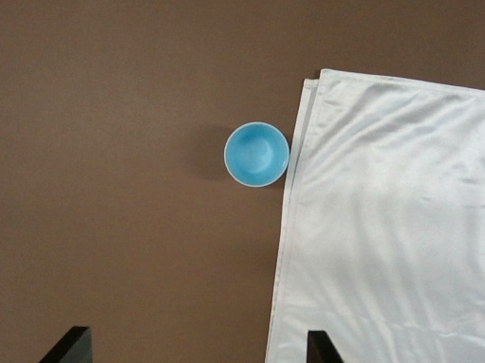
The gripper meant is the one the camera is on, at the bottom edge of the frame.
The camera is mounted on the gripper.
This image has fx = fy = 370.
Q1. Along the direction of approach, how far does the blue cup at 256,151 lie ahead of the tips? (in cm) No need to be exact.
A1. 36 centimeters

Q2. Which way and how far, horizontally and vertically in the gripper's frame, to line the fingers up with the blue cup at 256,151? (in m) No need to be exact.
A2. Right by 0.06 meters, up by 0.11 meters

